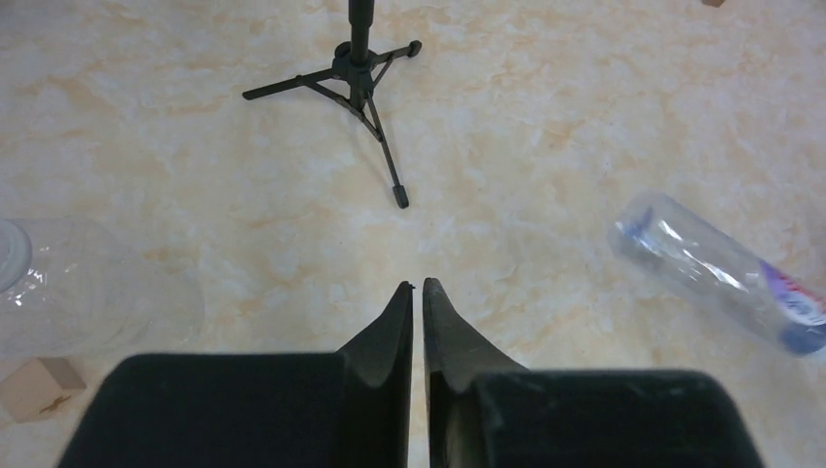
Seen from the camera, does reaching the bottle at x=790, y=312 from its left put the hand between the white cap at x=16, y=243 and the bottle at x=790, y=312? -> Yes.
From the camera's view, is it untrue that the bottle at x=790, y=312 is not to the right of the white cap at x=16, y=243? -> Yes.
